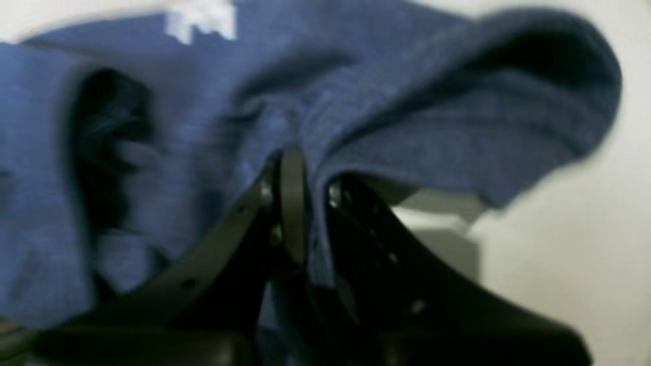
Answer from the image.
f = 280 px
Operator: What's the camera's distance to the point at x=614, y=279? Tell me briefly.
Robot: Depth: 11.6 cm.
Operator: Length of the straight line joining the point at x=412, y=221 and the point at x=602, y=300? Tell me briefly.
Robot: About 8.4 cm, straight-line.
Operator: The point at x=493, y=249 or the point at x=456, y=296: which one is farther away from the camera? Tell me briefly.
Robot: The point at x=493, y=249.
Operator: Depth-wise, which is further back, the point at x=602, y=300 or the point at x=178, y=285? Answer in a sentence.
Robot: The point at x=602, y=300 is the farther one.
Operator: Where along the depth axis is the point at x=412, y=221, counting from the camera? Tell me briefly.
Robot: Looks like 13.7 cm.
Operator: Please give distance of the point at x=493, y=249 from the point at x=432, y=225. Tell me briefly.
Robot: Estimated: 2.9 cm.
